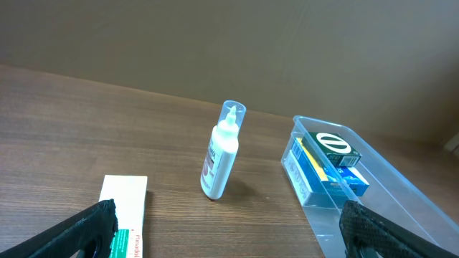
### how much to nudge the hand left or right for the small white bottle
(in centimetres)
left 0.7

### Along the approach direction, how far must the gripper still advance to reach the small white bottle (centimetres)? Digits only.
18.1

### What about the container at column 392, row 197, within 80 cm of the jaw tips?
yes

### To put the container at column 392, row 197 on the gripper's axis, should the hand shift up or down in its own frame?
down

